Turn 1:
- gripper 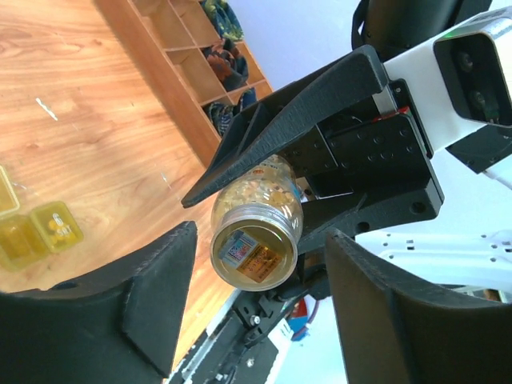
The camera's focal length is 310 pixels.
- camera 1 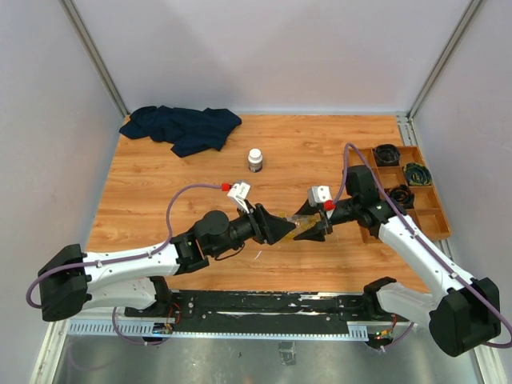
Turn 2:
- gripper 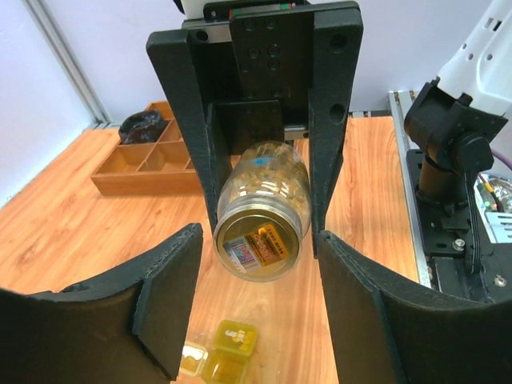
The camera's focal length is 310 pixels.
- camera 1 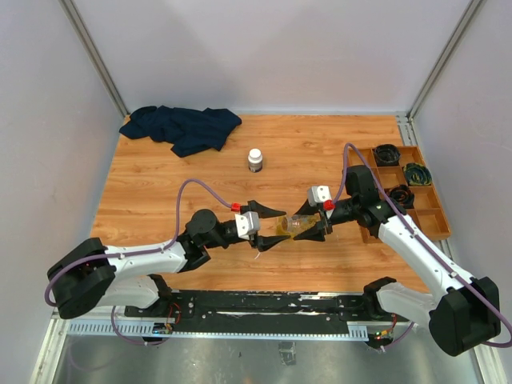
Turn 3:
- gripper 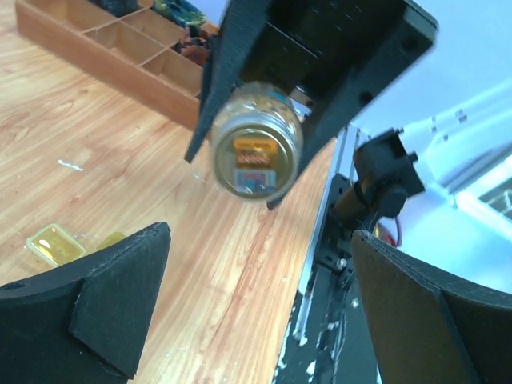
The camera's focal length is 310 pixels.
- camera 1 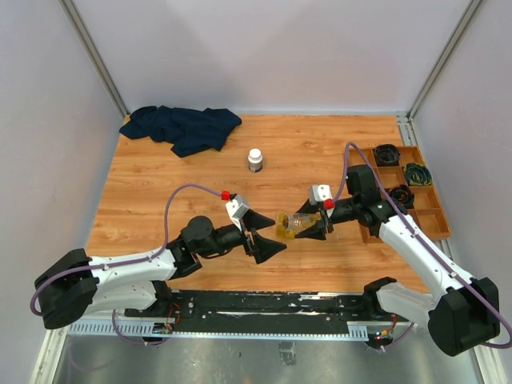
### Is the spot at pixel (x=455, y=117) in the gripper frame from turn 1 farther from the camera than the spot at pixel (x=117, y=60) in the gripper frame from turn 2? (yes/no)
no

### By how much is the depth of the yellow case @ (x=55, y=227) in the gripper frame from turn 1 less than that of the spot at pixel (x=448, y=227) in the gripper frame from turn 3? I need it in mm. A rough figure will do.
448 mm

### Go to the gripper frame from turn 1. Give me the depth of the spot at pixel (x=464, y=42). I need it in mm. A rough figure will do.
127 mm

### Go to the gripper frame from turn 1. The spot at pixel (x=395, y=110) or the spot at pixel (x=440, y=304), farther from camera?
the spot at pixel (x=395, y=110)

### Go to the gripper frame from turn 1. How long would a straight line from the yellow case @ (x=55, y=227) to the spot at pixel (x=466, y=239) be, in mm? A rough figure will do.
437 mm

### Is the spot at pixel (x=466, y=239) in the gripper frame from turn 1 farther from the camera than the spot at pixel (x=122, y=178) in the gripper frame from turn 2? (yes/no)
no

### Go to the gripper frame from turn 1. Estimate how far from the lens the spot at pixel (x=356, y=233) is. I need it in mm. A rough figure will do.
187 mm

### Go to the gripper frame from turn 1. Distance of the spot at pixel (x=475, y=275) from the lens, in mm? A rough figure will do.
350 mm

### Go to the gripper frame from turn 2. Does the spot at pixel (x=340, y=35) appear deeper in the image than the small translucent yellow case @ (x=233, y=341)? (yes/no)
no

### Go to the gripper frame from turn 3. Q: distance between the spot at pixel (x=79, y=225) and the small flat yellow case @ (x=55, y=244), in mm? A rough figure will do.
46 mm

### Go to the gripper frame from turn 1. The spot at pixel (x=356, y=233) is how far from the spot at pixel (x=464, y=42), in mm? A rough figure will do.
108 mm

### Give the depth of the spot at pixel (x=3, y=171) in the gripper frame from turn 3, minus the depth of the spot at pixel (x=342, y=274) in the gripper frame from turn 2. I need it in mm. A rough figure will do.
205 mm

